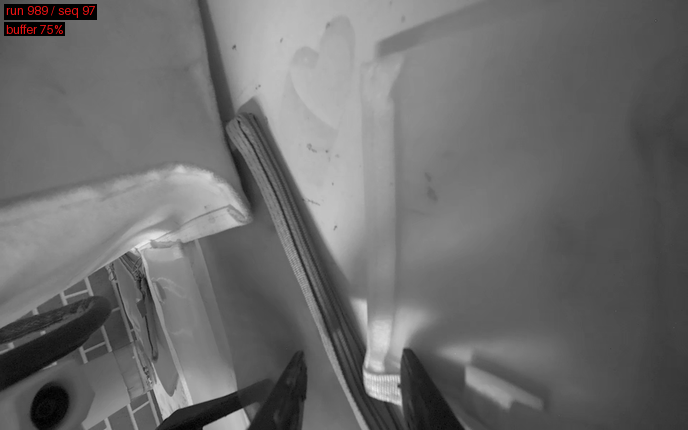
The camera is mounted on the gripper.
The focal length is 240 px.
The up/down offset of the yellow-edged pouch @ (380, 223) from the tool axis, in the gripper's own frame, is 5 cm up.
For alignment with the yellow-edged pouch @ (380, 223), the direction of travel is right.
